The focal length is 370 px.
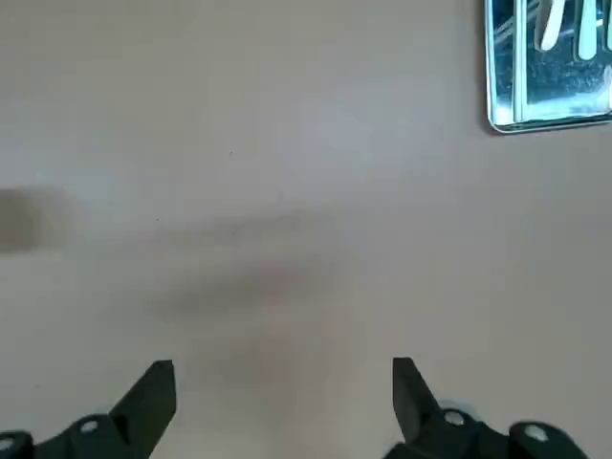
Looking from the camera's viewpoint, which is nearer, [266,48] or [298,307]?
[266,48]

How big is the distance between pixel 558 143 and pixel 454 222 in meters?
0.187

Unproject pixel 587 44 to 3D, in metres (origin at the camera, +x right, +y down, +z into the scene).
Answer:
(0.395, -0.263, 0.519)

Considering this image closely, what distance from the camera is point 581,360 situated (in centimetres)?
58.7

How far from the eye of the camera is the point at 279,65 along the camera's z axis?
53.2 centimetres

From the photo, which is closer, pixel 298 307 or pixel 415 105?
pixel 415 105

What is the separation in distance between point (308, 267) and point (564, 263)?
39.4 cm

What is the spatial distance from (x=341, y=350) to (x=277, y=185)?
0.281 metres

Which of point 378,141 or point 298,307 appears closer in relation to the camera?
point 378,141

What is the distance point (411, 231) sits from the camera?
0.563 metres

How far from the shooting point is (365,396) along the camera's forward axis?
0.603 metres

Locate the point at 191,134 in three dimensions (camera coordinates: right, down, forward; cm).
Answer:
(-17.2, -14.4, 54.9)

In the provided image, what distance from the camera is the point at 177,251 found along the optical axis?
0.576 meters

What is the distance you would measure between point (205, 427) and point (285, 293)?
0.274m

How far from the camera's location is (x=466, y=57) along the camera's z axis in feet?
1.720

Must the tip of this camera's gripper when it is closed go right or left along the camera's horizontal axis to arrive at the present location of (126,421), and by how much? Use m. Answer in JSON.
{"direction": "left", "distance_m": 0.044}

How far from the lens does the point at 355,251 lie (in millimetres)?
569

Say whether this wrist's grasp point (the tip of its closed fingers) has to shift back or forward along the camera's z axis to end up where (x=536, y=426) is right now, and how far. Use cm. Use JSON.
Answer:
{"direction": "back", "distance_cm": 6.4}

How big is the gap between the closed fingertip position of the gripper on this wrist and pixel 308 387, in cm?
49.1

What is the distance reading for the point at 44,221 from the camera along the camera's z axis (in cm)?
57.3

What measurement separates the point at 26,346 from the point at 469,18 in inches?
33.50

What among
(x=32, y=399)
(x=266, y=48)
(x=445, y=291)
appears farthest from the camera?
(x=32, y=399)

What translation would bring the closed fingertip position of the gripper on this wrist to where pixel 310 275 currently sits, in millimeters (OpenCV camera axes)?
(13, 15, 421)

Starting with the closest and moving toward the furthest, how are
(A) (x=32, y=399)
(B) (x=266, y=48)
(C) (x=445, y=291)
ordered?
1. (B) (x=266, y=48)
2. (C) (x=445, y=291)
3. (A) (x=32, y=399)

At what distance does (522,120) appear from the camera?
0.531 metres

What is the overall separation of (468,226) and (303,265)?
25.7 cm

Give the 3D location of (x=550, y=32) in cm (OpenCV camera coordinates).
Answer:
(34.1, -27.9, 51.5)
